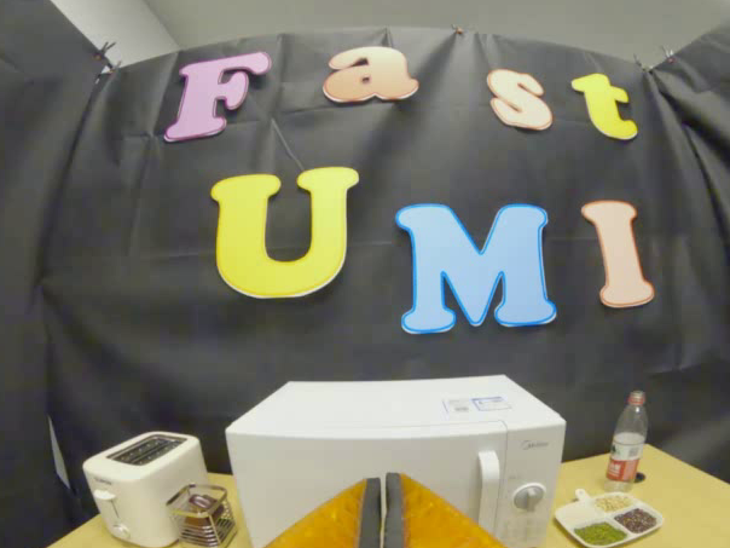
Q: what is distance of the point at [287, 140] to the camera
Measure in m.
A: 0.939 meters
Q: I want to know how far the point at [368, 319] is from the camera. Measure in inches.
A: 33.2 inches
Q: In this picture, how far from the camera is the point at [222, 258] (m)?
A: 0.855 meters
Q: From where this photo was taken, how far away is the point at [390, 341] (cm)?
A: 83.6 centimeters
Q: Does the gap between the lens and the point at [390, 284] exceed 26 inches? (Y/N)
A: Y
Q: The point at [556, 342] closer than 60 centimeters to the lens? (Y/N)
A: N
